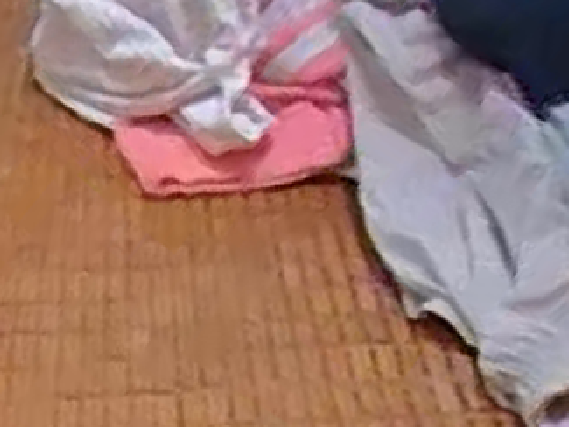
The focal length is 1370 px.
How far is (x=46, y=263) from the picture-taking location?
2.941ft

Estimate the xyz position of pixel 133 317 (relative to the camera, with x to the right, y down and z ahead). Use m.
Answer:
(-0.094, 0.065, 0.851)

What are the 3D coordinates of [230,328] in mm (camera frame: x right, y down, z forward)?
(-33, 69, 832)

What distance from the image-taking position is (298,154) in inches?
40.08

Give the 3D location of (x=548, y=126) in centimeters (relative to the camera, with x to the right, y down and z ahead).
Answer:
(15.9, -5.3, 85.7)

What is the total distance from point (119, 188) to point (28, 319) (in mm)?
167

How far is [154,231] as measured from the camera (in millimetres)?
958

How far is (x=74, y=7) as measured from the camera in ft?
3.620

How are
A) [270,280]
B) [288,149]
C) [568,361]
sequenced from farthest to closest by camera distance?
[288,149] → [270,280] → [568,361]

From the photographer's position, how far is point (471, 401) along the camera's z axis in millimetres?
776

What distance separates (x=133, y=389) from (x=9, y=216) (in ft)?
0.771

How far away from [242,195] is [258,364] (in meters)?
0.192

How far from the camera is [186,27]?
1.008 metres

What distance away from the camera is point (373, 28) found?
3.112 feet

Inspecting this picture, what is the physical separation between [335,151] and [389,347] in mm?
215

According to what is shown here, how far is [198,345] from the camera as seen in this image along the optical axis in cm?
81.0

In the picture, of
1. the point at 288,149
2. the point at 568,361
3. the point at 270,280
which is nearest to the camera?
the point at 568,361

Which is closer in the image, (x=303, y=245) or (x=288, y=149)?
(x=303, y=245)

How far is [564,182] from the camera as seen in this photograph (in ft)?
2.793

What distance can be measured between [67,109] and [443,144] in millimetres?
335

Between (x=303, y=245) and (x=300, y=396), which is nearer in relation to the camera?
(x=300, y=396)

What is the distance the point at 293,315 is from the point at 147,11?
0.310 meters

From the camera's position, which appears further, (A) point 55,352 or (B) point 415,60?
(B) point 415,60
